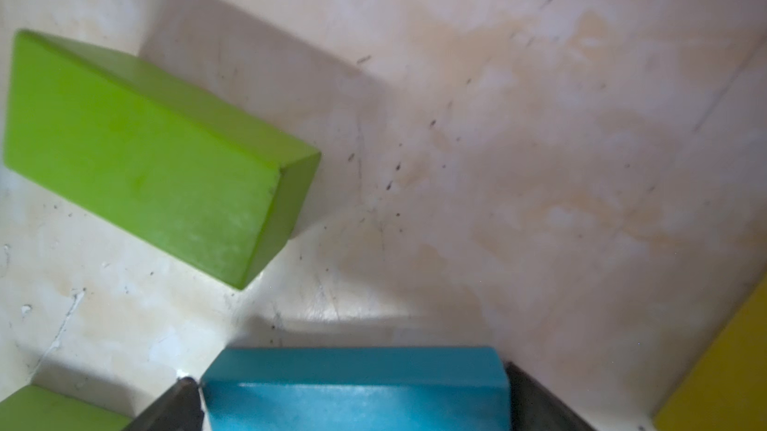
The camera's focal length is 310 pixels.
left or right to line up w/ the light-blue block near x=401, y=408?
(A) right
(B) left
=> A
